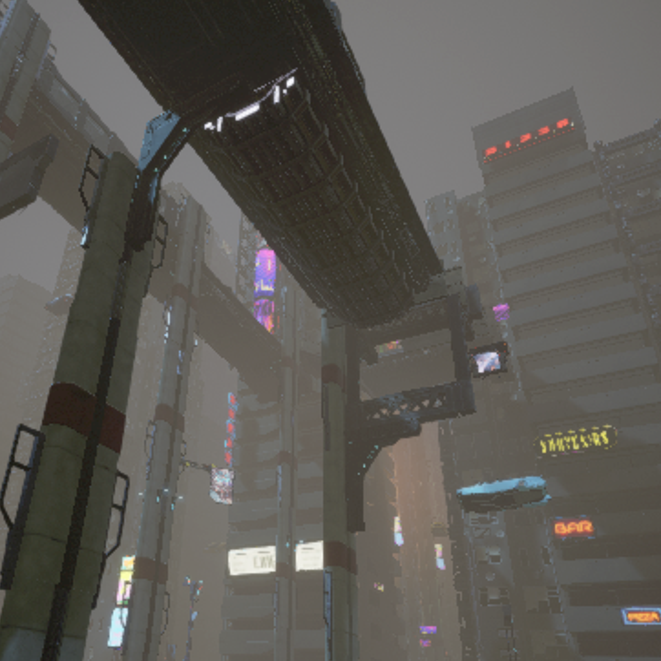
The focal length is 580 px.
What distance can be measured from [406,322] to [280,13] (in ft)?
63.4

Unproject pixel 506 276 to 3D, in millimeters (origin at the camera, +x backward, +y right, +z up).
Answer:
(-55805, 15010, 4362)

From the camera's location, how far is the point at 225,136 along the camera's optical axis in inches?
721

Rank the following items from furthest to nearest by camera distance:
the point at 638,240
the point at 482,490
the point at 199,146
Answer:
the point at 638,240
the point at 482,490
the point at 199,146

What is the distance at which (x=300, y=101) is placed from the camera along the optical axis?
18137mm

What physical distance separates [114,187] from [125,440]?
5820 centimetres

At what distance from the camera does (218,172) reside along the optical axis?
864 inches

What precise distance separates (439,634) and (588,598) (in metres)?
44.9

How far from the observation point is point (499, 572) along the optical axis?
43.8 m

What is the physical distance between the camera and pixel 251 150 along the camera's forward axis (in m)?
18.7

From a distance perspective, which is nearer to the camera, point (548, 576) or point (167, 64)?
point (167, 64)

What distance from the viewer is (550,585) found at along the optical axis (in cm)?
4354

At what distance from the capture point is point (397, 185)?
23.0 meters

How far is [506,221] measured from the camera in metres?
59.0

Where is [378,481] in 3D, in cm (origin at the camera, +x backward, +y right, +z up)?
(-6383, 494, -1664)

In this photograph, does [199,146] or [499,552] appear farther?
[499,552]

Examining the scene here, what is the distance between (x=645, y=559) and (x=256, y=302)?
41706mm

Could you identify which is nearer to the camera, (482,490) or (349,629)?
(349,629)

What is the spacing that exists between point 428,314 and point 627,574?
22596mm

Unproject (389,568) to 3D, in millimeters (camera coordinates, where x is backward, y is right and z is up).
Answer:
(-60274, 5960, -25066)

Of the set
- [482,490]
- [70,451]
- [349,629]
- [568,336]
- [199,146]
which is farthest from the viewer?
[568,336]

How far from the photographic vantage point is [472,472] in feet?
160

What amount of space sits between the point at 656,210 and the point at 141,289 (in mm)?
50049
